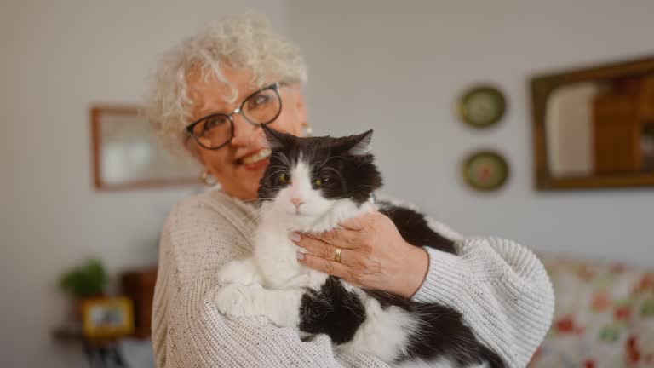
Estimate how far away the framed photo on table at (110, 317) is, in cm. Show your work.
Edges: (81, 317), (134, 318)
True size ≈ 37.4 cm
Apparent size = √((134 - 81)² + (318 - 317)²) = 53 px
Focal length ≈ 480 px
Distance = focal length · true size / apparent size = 480 · 37.4 / 53 = 338.7 cm
